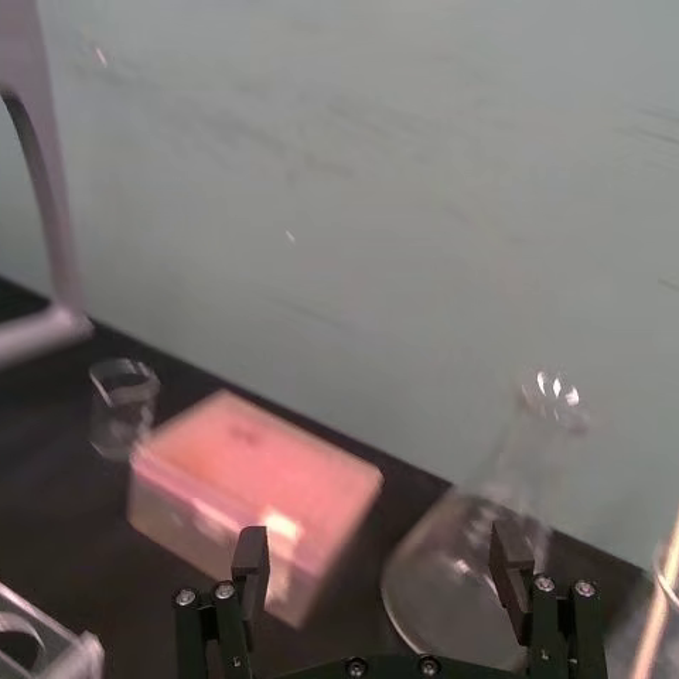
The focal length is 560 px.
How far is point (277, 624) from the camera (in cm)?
28.4
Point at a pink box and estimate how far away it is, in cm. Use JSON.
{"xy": [225, 467], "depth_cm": 30.3}
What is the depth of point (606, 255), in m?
0.578
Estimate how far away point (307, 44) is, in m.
0.621
